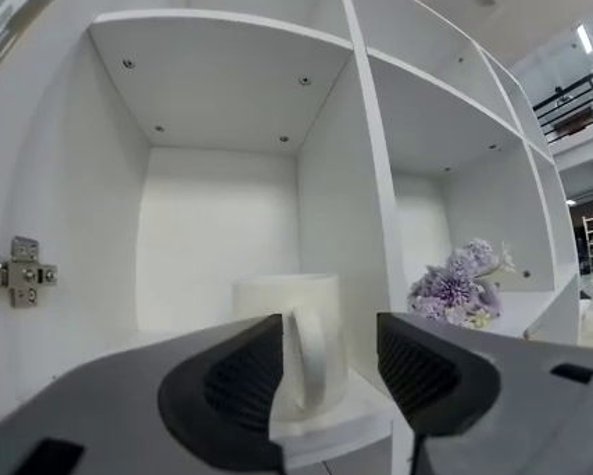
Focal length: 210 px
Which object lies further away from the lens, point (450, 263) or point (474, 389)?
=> point (450, 263)
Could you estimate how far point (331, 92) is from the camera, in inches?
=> 8.2 in
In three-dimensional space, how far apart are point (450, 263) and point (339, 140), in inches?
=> 8.4 in
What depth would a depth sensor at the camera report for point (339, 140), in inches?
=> 7.7 in
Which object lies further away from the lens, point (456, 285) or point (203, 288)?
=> point (203, 288)
